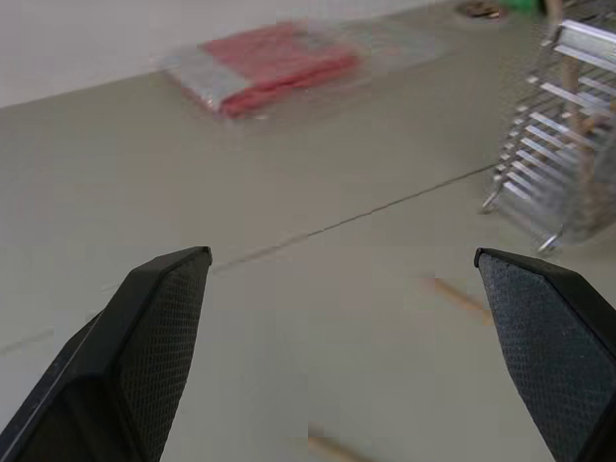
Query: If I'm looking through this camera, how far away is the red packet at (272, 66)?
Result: Its depth is about 492 millimeters.
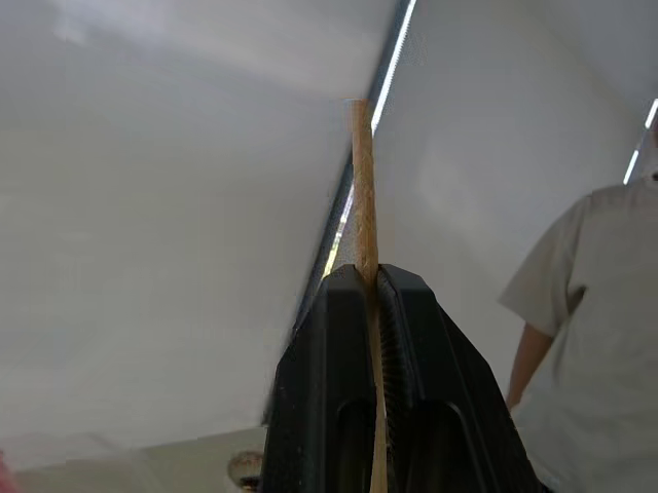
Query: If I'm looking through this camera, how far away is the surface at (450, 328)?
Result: Its depth is about 72 millimeters.
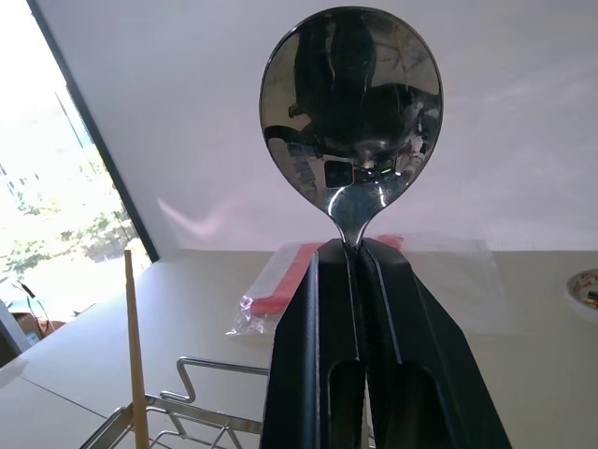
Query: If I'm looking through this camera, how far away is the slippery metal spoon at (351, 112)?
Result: Its depth is about 97 millimeters.
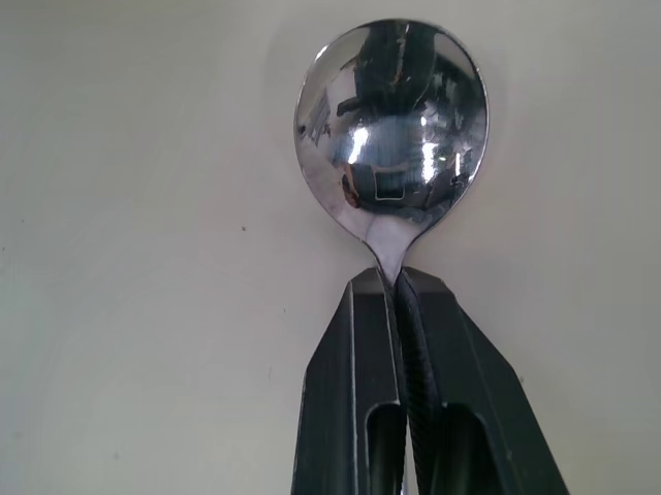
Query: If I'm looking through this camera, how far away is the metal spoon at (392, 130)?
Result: Its depth is about 96 millimeters.
